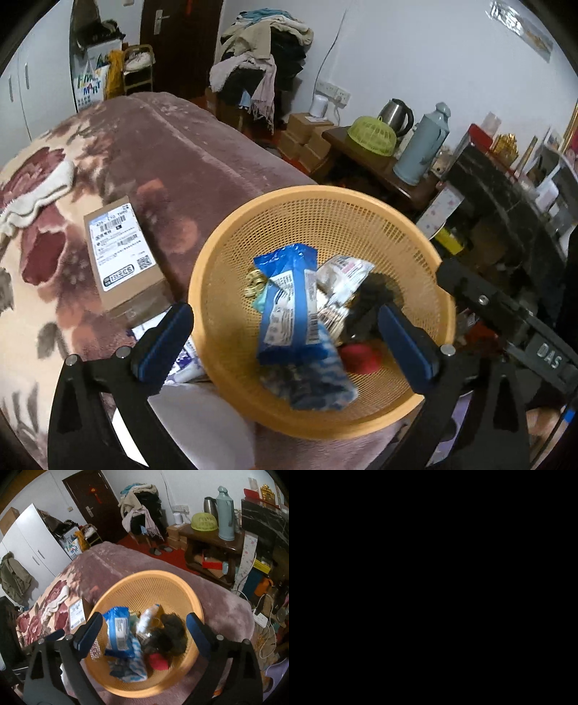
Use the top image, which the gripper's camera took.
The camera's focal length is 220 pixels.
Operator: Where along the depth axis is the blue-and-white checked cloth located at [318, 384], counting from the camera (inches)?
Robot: Around 7.4 in
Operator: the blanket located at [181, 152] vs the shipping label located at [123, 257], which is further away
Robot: The blanket
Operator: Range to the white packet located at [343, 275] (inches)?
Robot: Around 10.0 in
